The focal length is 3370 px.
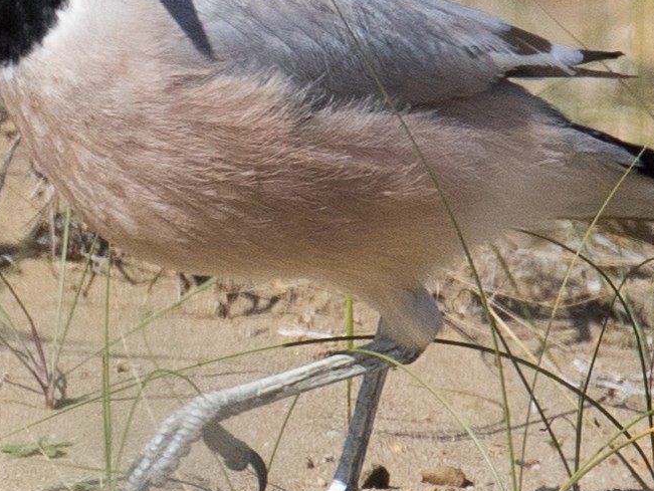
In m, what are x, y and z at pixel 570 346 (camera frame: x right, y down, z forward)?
(0.72, 0.30, 10.00)

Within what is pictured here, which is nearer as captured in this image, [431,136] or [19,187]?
[431,136]

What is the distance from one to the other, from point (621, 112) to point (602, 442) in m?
3.37

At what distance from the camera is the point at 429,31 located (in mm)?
8005

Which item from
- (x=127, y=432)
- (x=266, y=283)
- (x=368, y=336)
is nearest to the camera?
(x=127, y=432)

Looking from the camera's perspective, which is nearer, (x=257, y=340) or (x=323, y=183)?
(x=323, y=183)

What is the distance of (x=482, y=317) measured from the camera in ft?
32.9

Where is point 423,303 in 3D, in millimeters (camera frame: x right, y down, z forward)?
(237, 143, 8300)

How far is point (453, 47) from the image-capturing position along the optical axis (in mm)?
8038

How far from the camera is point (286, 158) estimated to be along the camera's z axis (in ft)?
24.1

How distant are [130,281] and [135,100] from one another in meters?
2.88

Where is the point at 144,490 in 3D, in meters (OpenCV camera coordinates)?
(-0.40, 0.54, 7.48)

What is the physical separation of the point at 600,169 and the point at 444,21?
79cm

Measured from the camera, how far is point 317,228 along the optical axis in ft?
24.6

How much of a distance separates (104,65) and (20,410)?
5.04 feet

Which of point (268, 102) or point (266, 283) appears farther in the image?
point (266, 283)

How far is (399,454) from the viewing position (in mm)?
8773

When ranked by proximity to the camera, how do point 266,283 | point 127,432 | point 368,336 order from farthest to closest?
point 266,283 → point 368,336 → point 127,432

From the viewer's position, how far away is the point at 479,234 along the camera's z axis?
8.22 m

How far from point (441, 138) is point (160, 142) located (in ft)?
3.35

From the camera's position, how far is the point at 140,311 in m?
9.54

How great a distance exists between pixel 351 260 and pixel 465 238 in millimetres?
518

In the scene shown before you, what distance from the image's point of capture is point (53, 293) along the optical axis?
956 cm
